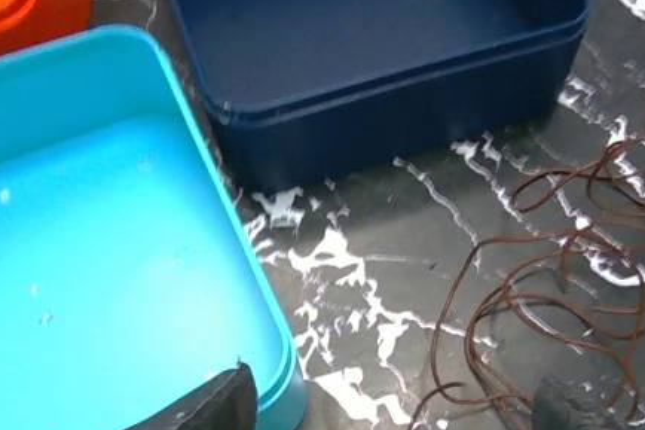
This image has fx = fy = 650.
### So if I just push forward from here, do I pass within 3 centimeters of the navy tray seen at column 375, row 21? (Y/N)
N

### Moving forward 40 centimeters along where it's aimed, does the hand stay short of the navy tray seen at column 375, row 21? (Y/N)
N

